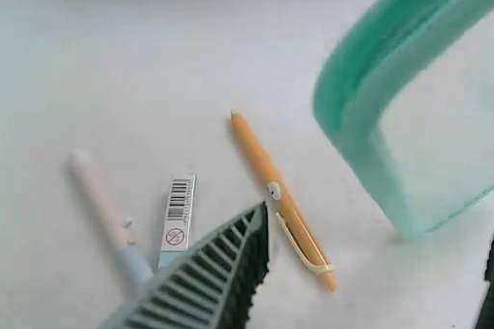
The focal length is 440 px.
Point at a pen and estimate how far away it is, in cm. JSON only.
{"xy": [289, 217], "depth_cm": 26.1}
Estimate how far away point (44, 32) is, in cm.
35.0
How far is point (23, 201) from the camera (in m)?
0.264
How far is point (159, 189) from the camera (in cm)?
27.4
